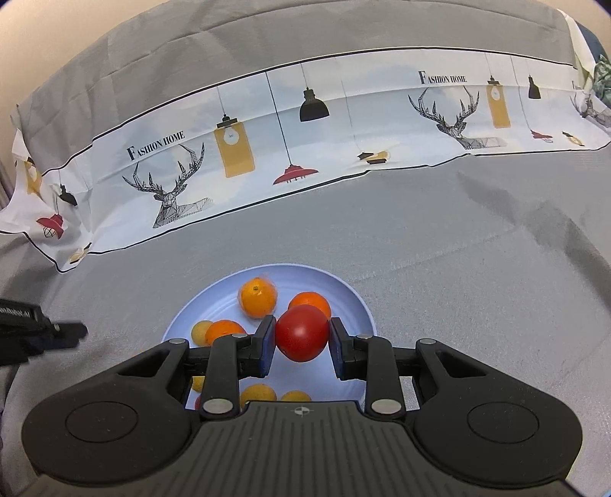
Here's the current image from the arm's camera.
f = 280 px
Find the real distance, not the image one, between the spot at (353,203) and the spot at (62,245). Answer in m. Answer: around 0.581 meters
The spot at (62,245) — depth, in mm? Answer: around 437 millimeters
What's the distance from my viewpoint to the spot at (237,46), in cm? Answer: around 42.2 centimeters
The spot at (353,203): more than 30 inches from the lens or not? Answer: no
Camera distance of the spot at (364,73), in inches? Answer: around 18.1 inches
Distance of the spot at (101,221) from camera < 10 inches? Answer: no
